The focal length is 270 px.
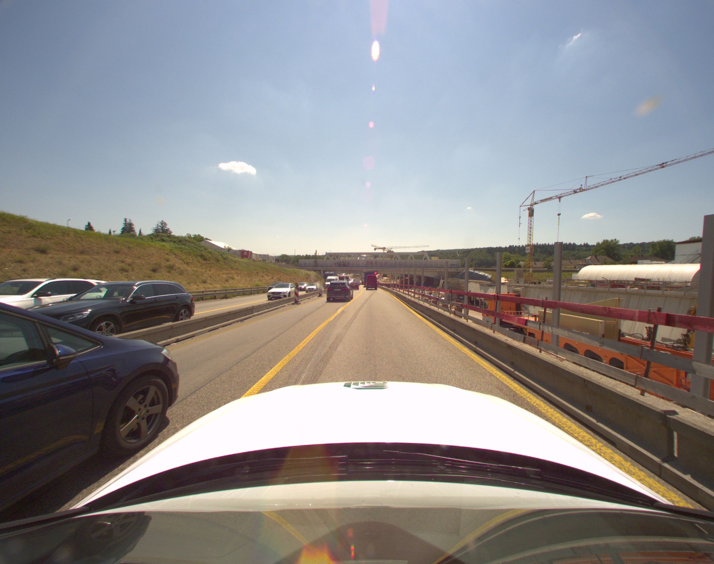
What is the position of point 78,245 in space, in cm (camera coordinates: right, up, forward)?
(-2313, 282, 2182)

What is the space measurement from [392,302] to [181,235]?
4752 cm

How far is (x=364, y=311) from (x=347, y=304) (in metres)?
4.44

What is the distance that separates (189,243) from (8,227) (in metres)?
22.6

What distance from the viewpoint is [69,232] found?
22.6 metres

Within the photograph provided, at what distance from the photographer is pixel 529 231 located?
7179 centimetres

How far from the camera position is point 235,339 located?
23.3 feet

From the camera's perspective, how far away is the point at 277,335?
24.8 ft

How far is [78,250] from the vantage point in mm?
21246

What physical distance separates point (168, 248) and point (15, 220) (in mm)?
14315

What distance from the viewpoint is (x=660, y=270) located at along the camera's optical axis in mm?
54678

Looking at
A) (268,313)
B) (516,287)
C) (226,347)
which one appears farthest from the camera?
(516,287)

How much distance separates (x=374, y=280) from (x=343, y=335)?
1550 inches

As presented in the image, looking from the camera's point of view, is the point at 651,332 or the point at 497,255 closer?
the point at 651,332

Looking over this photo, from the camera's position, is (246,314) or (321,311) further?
(321,311)

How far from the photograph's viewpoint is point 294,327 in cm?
877

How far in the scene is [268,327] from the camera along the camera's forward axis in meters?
9.11

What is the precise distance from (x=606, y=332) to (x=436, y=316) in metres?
12.0

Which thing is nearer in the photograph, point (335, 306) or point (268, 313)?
point (268, 313)

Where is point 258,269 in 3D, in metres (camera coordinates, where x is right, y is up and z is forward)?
(-20.68, 2.16, 53.47)

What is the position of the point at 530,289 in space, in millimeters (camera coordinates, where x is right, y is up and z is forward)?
(29649, -1529, 46864)

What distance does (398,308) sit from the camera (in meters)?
14.9

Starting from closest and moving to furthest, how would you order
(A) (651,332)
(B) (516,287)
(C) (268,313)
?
(A) (651,332) → (C) (268,313) → (B) (516,287)
